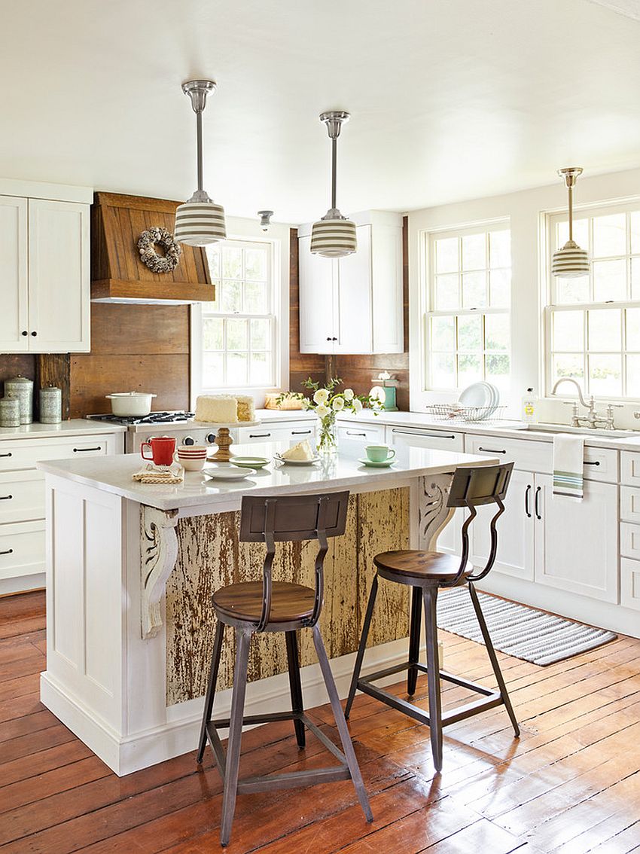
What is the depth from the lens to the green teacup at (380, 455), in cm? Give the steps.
Edges: (365, 454), (394, 454)
Physical size across the view ≈ 12.3 cm
Apparent size = 394 − 365 = 29 px
Focal length ≈ 790 px
Distance from the camera = focal length × physical size / apparent size = 790 × 12.3 / 29 = 335.1 cm
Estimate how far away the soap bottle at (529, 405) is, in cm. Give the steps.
Edges: (529, 387), (528, 423)
Physical size across the view ≈ 24.7 cm
Apparent size = √((529 − 528)² + (423 − 387)²) = 36 px
Distance from the camera = focal length × physical size / apparent size = 790 × 24.7 / 36 = 542.0 cm
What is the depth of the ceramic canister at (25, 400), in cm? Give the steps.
Edges: (20, 375), (20, 424)
Physical size across the view ≈ 33.1 cm
Apparent size = 424 − 375 = 49 px
Distance from the camera = focal length × physical size / apparent size = 790 × 33.1 / 49 = 533.7 cm
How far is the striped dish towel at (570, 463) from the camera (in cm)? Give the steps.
Edges: (568, 434), (568, 497)
Physical size across the view ≈ 35.0 cm
Apparent size = 497 − 434 = 63 px
Distance from the camera = focal length × physical size / apparent size = 790 × 35.0 / 63 = 438.9 cm
